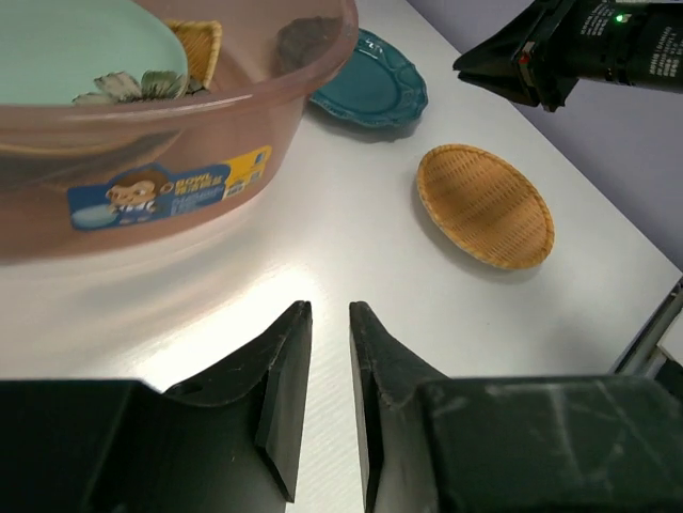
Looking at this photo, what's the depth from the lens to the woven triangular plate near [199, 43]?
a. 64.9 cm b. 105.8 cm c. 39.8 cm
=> c.
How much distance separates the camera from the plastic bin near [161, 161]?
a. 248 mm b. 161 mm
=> a.
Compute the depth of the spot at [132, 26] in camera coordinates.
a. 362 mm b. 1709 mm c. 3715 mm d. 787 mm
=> a.
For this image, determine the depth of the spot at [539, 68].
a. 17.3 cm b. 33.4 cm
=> b.
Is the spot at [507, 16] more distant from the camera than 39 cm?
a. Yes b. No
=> a.
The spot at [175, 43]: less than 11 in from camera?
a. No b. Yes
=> a.
